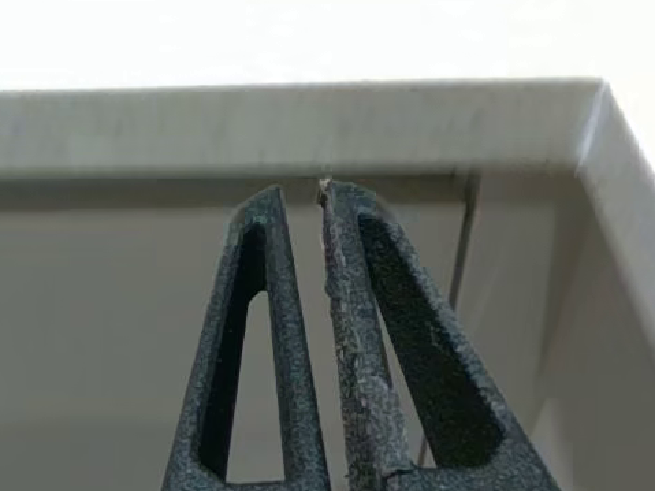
- Determine whether pixel (554, 432) or pixel (635, 343) is closer to the camera.
- pixel (635, 343)
- Please report the distance between the lens and pixel (166, 185). Roughly is fine.
- 13 inches
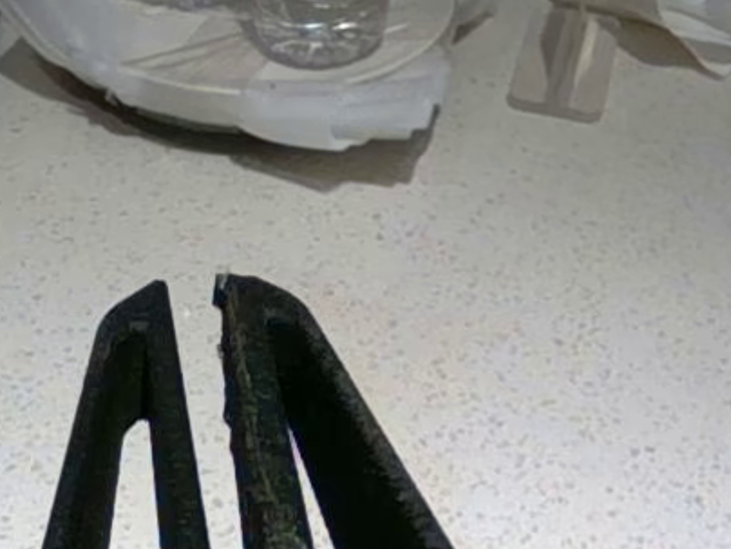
- Determine whether pixel (2, 339) or pixel (98, 182) is closer to the camera.
- pixel (2, 339)
- Please report the distance between the lens and pixel (17, 151). Roughly is fine.
- 21 inches
